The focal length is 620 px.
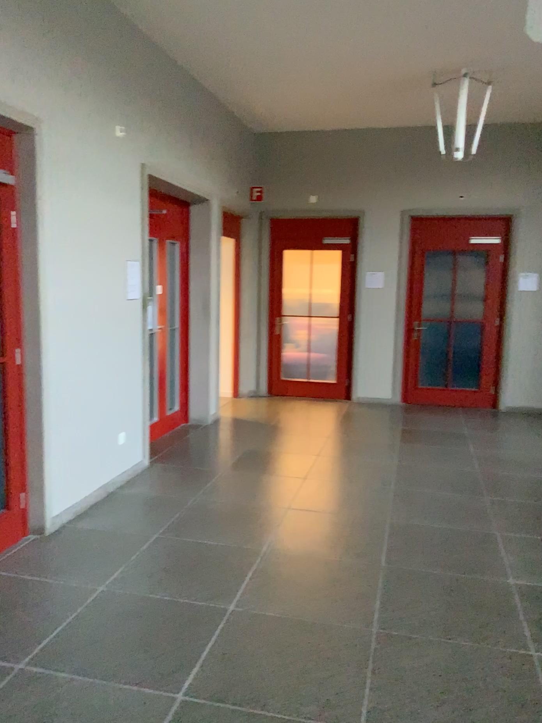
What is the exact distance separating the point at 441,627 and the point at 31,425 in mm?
2510

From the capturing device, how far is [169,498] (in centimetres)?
447

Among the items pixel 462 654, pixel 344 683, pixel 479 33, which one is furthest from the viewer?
pixel 479 33

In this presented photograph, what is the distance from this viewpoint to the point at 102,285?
14.8 feet

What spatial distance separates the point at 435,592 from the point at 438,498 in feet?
4.64

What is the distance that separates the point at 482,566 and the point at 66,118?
12.0ft

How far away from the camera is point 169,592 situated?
314 centimetres

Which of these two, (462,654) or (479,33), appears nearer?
(462,654)

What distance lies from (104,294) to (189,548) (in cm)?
197

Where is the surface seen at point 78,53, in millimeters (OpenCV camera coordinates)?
(-1238, -1979, 3983)

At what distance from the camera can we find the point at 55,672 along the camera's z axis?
251 cm

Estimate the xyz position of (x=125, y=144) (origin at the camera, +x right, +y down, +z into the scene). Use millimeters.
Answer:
(-1098, -1634, 4674)

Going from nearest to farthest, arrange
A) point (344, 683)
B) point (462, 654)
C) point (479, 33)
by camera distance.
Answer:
point (344, 683) → point (462, 654) → point (479, 33)

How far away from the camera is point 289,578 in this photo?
3335mm

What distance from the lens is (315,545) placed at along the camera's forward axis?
3.74 metres

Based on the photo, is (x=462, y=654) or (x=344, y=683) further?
(x=462, y=654)

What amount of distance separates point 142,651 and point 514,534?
97.9 inches

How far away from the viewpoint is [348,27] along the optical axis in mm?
4586

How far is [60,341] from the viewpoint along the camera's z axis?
3983 mm

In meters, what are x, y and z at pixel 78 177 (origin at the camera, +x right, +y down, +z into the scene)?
(-1.26, -1.21, 4.06)

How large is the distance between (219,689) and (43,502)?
73.6 inches

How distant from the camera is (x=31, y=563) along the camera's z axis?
11.2 ft
